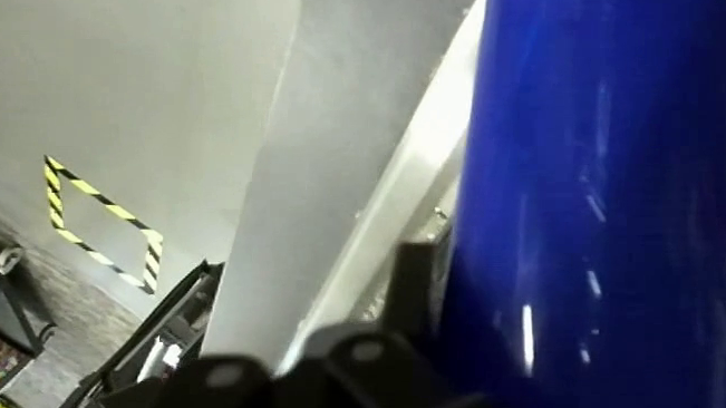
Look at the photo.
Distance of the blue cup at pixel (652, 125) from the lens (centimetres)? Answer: 11.7cm
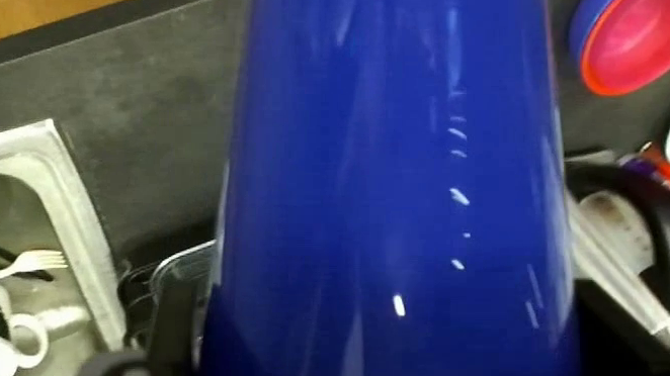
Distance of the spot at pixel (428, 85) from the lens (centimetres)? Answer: 13.8cm
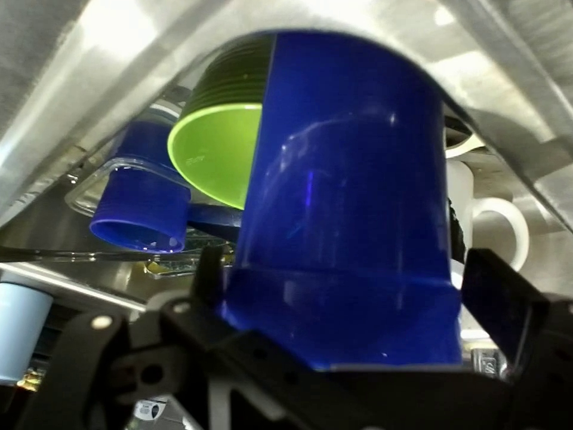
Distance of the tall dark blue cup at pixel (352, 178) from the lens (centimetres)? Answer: 13.6cm
